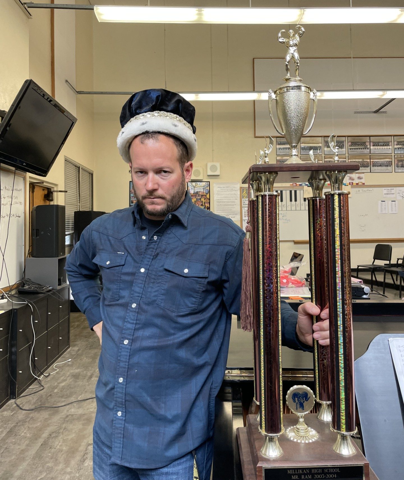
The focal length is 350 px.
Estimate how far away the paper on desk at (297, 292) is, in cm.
253.9
